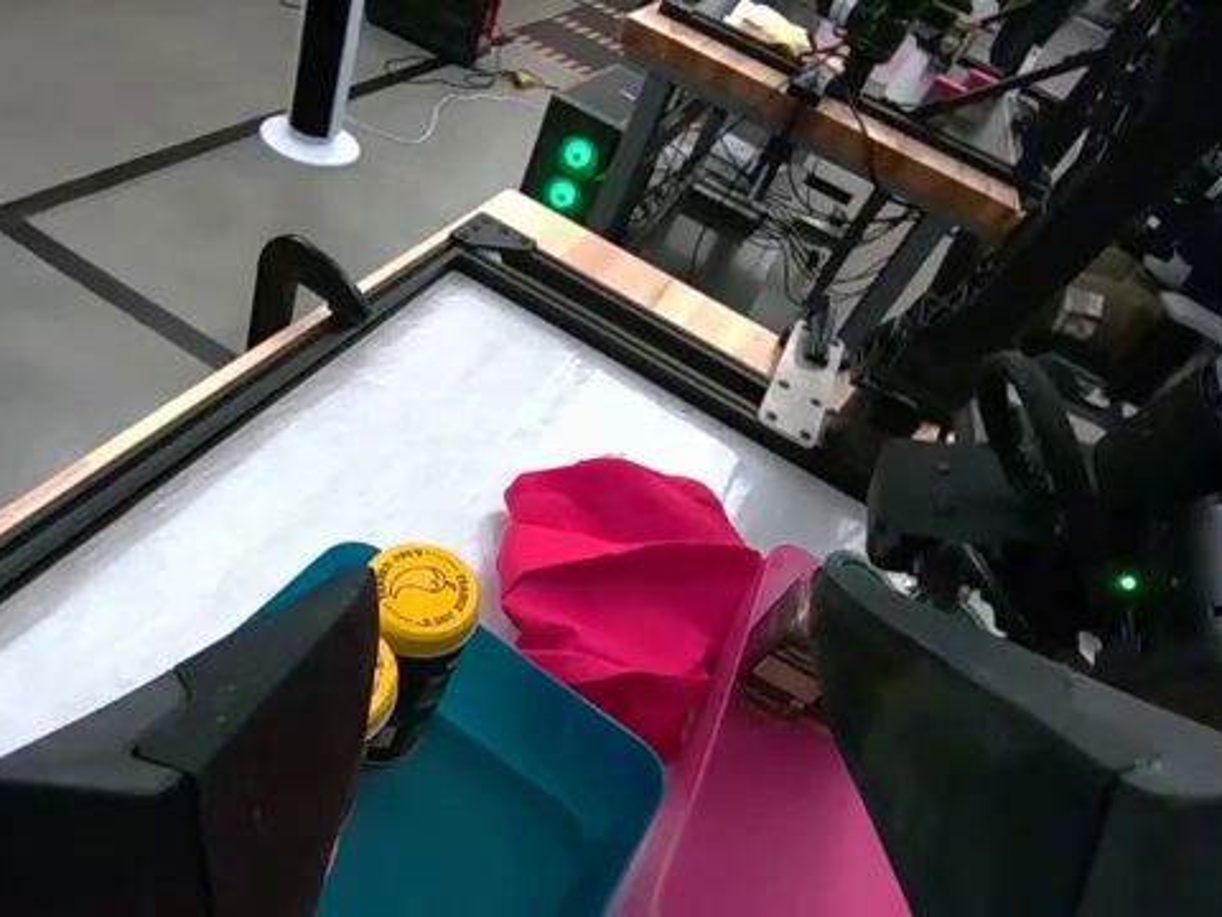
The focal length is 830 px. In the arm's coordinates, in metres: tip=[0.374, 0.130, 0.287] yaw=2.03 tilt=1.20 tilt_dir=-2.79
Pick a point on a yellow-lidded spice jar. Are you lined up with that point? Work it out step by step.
Yellow-lidded spice jar: pixel (428, 587)
Spot straight below the gripper: below the image
Gap right in the image ≈ -0.002 m
Gap up in the image ≈ 0.146 m
Image right, in the arm's axes = (cos(yaw), sin(yaw)) = (cos(2.03), sin(2.03)) = (-0.443, 0.896)
Image up, in the arm's axes = (-sin(yaw), cos(yaw)) = (-0.896, -0.443)
Move = gap right × image right + gap up × image up = -0.002 × (-0.443, 0.896) + 0.146 × (-0.896, -0.443) = (-0.130, -0.066) m
Goal = tip + move = (0.374, 0.130) + (-0.130, -0.066) = (0.244, 0.064) m
Length of the move = √((-0.130)² + (-0.066)²) = 0.146 m
Lined up (within 0.02 m)? 0.146 ≥ 0.02, so no
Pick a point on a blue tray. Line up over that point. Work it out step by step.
Blue tray: pixel (497, 826)
Spot straight below the gripper: below the image
Gap right in the image ≈ 0.058 m
Gap up in the image ≈ 0.105 m
Image right, in the arm's axes = (cos(yaw), sin(yaw)) = (cos(2.03), sin(2.03)) = (-0.443, 0.896)
Image up, in the arm's axes = (-sin(yaw), cos(yaw)) = (-0.896, -0.443)
Move = gap right × image right + gap up × image up = 0.058 × (-0.443, 0.896) + 0.105 × (-0.896, -0.443) = (-0.120, 0.005) m
Goal = tip + move = (0.374, 0.130) + (-0.120, 0.005) = (0.254, 0.135) m
Length of the move = √((-0.120)² + 0.005²) = 0.120 m
Already lined up (within 0.02 m)? 0.120 ≥ 0.02, so no
